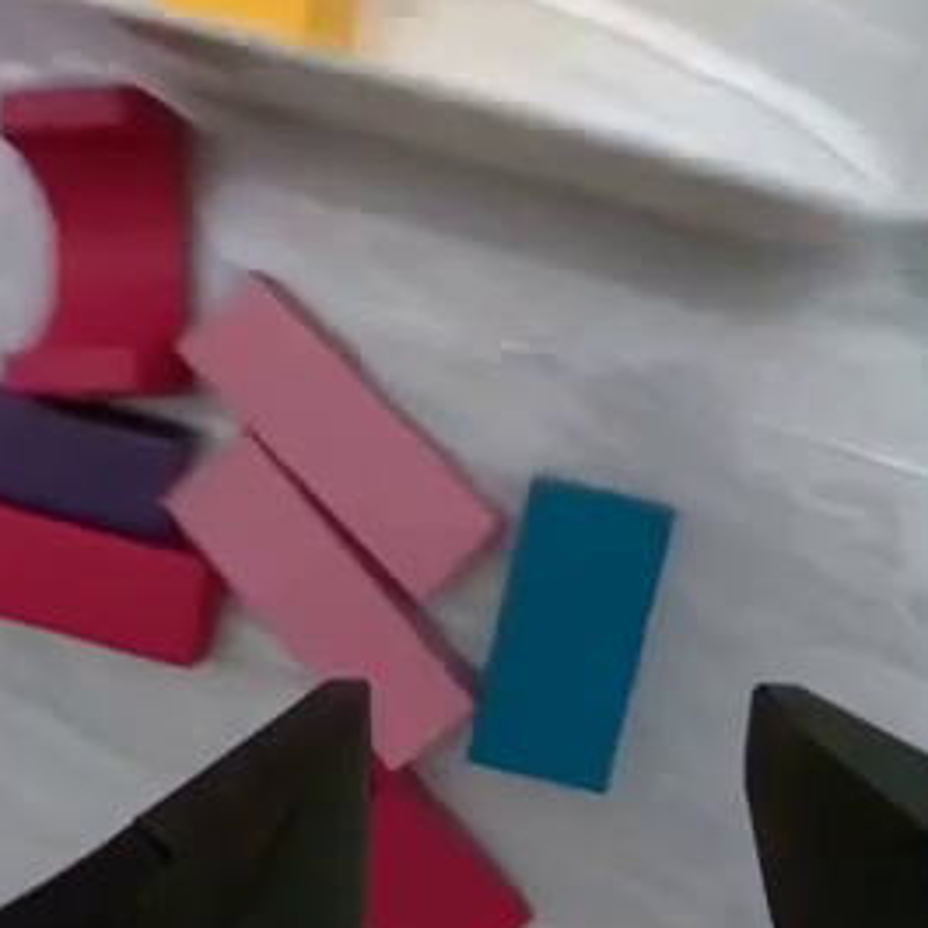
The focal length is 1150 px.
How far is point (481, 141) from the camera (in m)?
0.20
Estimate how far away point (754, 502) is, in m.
0.24
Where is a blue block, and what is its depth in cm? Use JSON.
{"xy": [593, 534], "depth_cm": 23.0}
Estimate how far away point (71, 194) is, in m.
0.24
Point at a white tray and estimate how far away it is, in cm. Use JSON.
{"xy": [758, 64], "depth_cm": 22.5}
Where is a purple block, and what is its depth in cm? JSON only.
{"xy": [78, 464], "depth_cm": 24.4}
